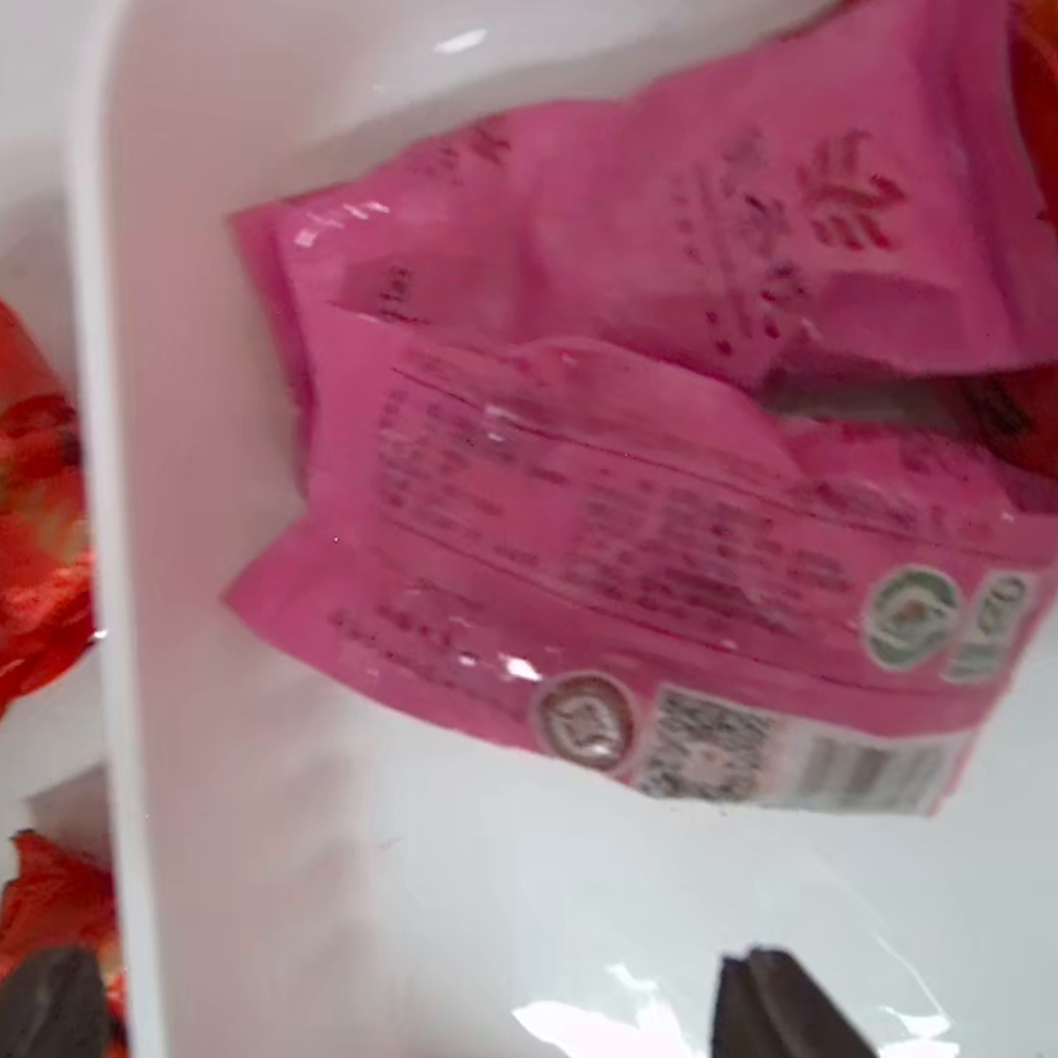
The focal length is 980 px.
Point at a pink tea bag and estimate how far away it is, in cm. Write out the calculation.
Location: (720, 601)
Endpoints: (306, 485), (1008, 668)
Apparent size = √((1008 - 306)² + (668 - 485)²) = 725 px
Actual size ≈ 10.5 cm
Distance from the camera = focal length × actual size / apparent size = 980 × 10.5 / 725 = 14.2 cm
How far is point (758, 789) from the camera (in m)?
0.140
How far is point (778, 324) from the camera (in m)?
0.139
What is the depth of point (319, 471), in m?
0.156
